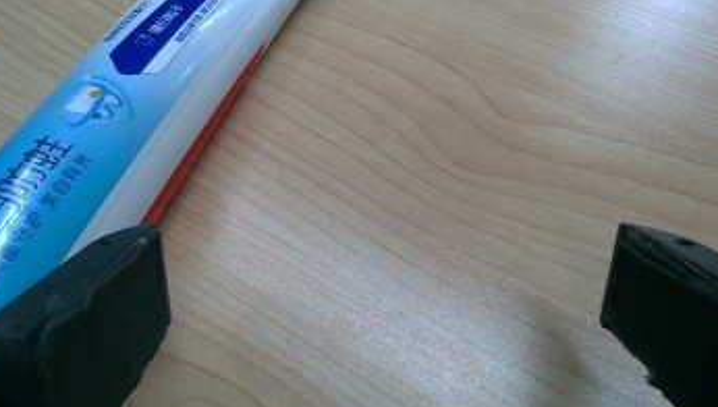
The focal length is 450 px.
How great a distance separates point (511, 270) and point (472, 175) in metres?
0.031

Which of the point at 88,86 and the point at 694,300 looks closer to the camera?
the point at 694,300

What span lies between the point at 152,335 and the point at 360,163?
0.078 m

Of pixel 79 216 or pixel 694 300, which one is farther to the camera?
pixel 79 216

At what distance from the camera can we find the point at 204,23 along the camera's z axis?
13.0cm

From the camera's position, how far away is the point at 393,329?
0.111 m

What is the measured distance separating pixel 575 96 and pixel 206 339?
0.135m

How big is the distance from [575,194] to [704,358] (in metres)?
0.069

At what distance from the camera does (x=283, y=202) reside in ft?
0.429

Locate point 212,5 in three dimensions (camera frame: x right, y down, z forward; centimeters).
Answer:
(-4.4, -6.0, 13.5)

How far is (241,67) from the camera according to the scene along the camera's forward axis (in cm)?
14.0

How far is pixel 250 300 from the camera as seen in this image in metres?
0.115

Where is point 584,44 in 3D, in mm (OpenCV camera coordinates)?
(80, -57, 164)

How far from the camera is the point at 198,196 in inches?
5.20

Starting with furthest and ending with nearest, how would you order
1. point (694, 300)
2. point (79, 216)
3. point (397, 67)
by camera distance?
point (397, 67), point (79, 216), point (694, 300)

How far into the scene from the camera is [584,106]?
149 mm

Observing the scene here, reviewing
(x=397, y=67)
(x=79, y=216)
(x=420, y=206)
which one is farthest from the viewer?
(x=397, y=67)

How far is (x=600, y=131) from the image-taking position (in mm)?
143

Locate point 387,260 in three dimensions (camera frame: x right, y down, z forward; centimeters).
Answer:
(0.7, 1.5, 12.1)

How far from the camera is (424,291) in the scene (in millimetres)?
117

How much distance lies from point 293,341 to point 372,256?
30mm

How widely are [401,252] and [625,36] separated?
0.120 meters

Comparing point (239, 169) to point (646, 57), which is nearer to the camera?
point (239, 169)
